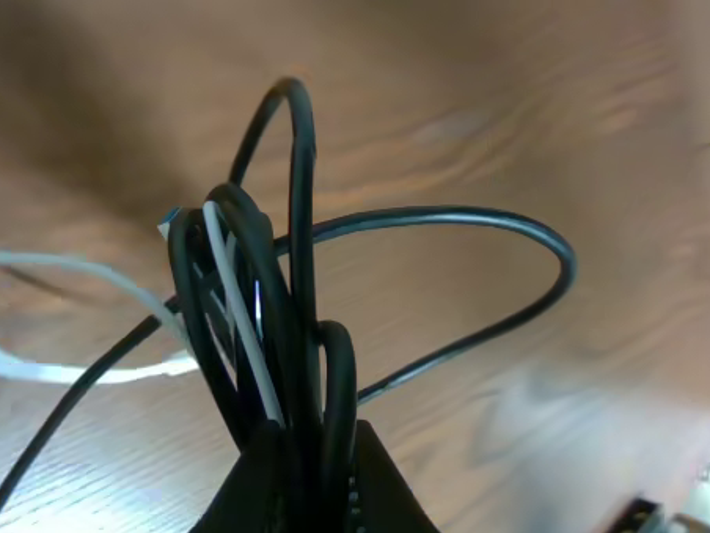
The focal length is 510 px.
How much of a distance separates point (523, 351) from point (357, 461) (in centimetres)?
41.9

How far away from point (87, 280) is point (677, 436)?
2.249 ft

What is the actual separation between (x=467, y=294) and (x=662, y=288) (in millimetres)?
351

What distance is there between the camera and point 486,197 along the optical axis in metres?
0.45

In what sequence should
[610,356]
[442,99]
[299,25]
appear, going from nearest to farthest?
[299,25], [442,99], [610,356]

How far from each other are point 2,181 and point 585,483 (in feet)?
1.79

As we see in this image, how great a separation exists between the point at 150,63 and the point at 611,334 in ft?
1.69

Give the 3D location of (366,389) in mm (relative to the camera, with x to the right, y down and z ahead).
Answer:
(7, 84, 351)

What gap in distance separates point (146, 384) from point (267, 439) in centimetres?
20.8

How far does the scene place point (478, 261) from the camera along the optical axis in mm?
434

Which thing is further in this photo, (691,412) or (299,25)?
(691,412)

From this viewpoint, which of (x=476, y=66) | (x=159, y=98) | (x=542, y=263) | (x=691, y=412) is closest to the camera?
(x=159, y=98)

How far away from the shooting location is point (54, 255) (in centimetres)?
23.9

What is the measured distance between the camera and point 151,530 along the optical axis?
26.0cm

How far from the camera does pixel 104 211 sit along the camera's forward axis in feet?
0.84

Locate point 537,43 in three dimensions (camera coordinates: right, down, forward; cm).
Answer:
(17.6, -21.6, 50.8)

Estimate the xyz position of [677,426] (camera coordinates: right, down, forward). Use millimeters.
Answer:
(389, 194, 643)

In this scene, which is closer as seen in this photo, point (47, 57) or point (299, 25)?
point (47, 57)

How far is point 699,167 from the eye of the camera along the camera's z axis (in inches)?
28.67

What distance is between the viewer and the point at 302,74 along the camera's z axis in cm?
33.6

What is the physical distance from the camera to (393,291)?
375 mm

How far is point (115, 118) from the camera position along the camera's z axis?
261 millimetres

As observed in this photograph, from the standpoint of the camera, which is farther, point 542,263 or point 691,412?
point 691,412
